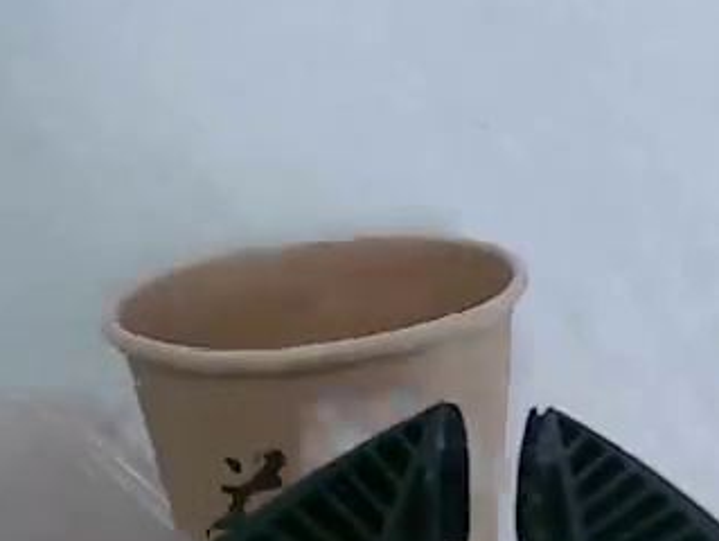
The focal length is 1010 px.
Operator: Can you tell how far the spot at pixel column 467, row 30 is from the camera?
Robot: about 20.2 centimetres
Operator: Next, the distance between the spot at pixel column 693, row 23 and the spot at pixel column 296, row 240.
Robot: about 9.3 centimetres
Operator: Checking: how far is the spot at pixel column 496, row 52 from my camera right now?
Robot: about 20.2 centimetres
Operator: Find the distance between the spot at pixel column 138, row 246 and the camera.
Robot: about 23.0 centimetres
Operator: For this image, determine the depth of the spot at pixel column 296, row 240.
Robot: about 22.0 centimetres
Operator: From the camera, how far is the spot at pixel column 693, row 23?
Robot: about 19.1 centimetres
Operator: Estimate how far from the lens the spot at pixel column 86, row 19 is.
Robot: about 22.1 centimetres
